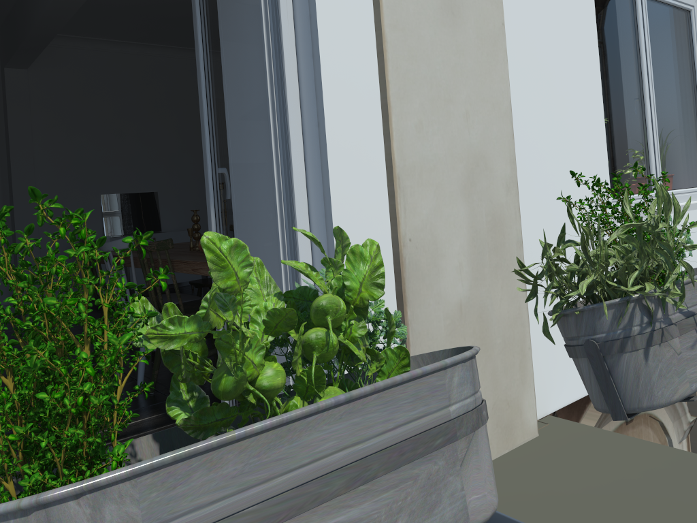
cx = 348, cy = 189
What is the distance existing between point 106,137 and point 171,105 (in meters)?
0.96

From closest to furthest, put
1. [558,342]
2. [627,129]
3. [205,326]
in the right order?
[205,326] < [558,342] < [627,129]

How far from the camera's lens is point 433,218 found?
1.98 metres

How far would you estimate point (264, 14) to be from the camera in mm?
1967

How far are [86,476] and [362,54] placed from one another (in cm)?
169

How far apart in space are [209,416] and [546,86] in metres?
2.39

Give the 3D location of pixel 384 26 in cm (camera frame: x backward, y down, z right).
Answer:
(-189, -52, 12)

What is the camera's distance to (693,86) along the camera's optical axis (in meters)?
3.91

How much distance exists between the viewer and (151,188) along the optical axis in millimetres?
7578

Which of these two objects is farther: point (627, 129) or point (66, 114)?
point (66, 114)

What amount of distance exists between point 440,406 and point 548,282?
2.12m

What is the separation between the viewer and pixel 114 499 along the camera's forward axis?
371mm

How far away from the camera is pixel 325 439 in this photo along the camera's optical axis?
18.5 inches

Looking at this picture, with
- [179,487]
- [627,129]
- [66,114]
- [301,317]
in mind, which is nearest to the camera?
[179,487]

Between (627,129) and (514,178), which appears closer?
(514,178)

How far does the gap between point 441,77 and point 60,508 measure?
185 centimetres

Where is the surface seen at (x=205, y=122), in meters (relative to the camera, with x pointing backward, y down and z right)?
(-2.34, -0.26, -0.56)

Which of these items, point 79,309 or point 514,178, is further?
point 514,178

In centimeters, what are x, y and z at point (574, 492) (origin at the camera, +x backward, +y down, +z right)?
(-183, 92, 69)

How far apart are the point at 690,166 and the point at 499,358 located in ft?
8.01

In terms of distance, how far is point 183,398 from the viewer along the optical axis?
0.54 m

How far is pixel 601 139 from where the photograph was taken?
2865 mm

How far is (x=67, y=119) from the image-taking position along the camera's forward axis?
700cm
